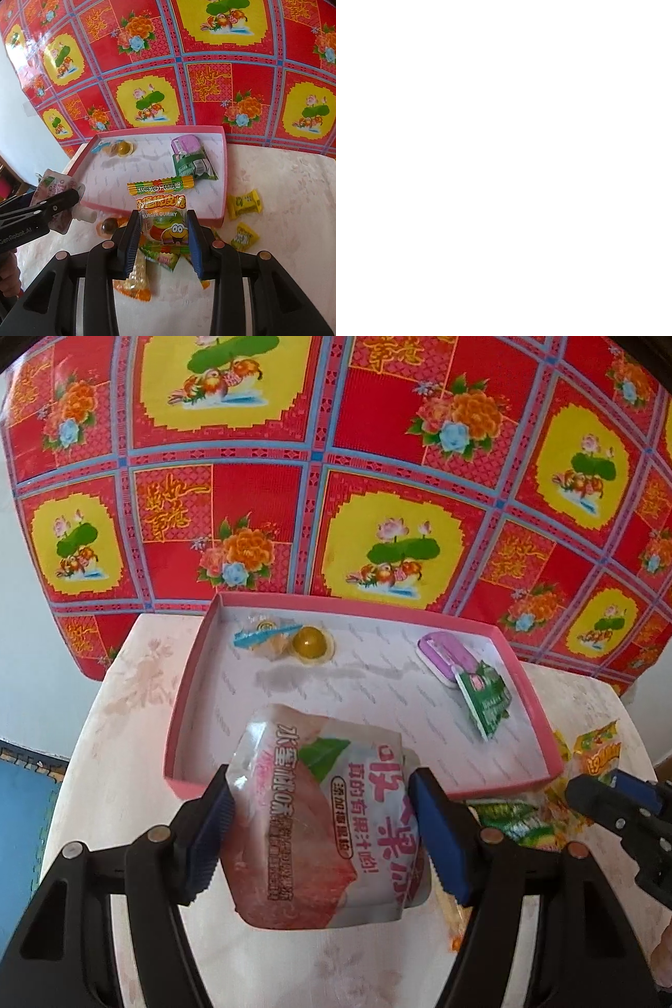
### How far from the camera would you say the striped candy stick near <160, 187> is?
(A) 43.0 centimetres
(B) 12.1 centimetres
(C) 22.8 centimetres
B

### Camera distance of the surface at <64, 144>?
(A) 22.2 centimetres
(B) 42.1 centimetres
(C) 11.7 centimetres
B

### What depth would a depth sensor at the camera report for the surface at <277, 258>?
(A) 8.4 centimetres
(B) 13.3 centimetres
B

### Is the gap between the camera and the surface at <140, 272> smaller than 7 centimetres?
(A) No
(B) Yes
A

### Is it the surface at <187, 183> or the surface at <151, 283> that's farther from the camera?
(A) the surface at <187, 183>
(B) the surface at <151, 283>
B

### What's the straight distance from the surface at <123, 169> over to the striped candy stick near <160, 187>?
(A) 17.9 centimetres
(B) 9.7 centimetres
A

